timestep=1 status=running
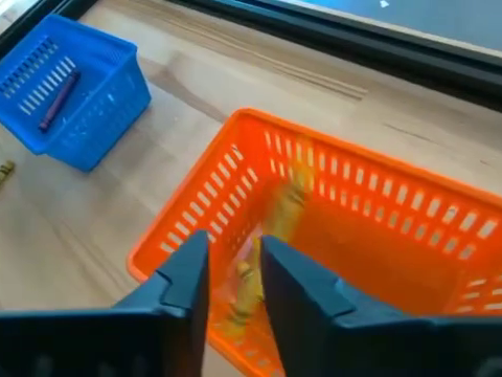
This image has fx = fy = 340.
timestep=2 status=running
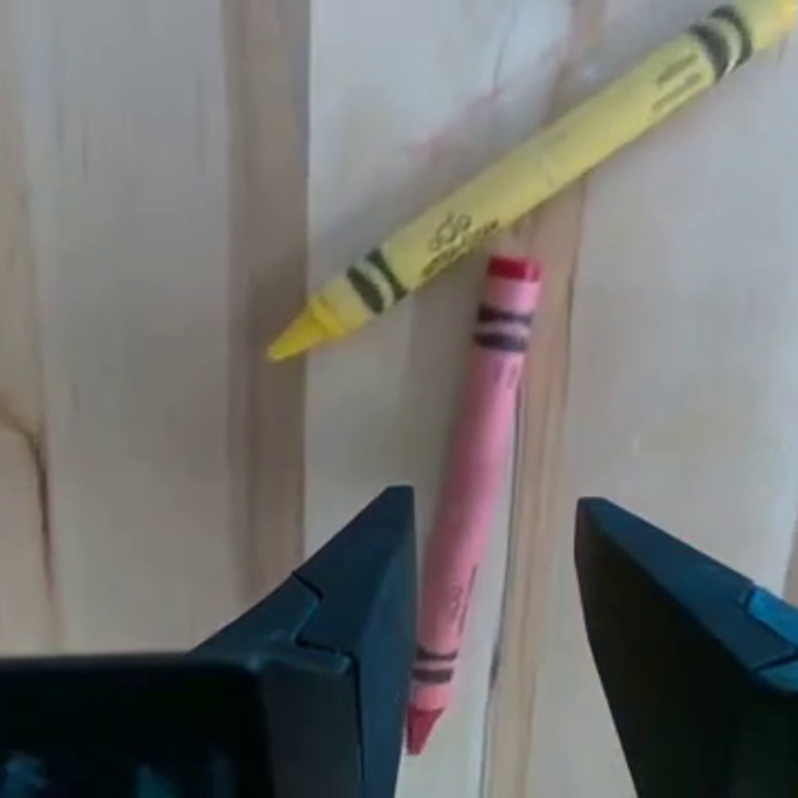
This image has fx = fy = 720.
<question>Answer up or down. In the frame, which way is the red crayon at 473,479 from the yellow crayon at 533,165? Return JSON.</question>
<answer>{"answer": "down"}</answer>
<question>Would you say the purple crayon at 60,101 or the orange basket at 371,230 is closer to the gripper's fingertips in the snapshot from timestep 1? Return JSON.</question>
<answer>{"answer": "orange basket"}</answer>
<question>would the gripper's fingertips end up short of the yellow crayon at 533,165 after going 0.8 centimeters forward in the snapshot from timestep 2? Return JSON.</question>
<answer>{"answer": true}</answer>
